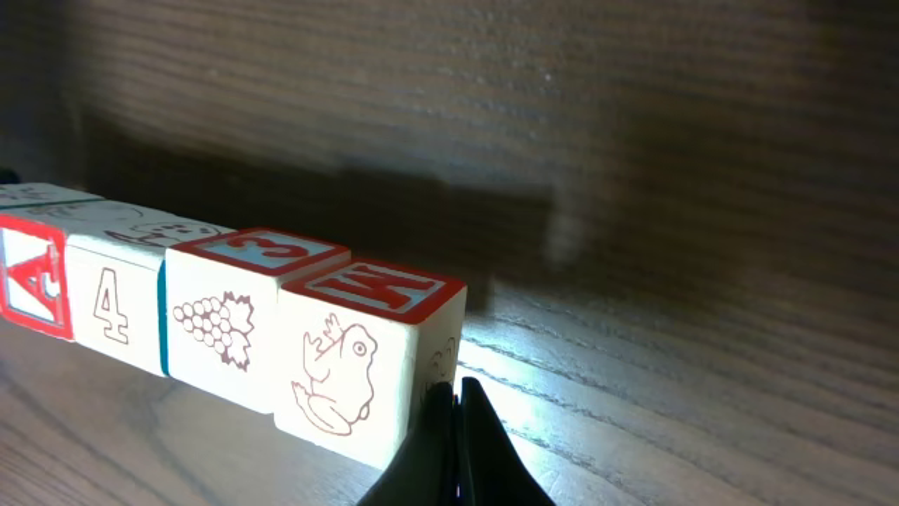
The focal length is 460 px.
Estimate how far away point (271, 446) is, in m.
0.157
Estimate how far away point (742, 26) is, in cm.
9.7
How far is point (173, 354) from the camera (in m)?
0.097
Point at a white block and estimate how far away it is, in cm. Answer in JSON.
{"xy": [370, 316], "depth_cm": 7.9}
